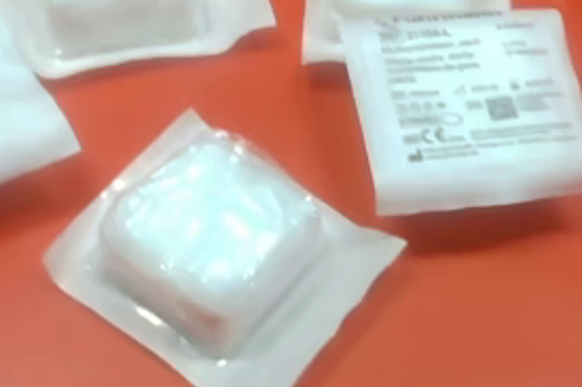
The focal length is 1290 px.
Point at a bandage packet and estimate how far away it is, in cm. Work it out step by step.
Pixel: (206, 252)
Edge pixels: (153, 350), (283, 170)
Size in pixels = sqrt((283 - 153)^2 + (350 - 170)^2) = 222 px
Actual size ≈ 6.5 cm
Depth = focal length * actual size / size in pixels = 1290 * 6.5 / 222 = 37.8 cm
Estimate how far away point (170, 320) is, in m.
0.374
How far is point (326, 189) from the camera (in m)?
0.408
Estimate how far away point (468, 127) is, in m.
0.387
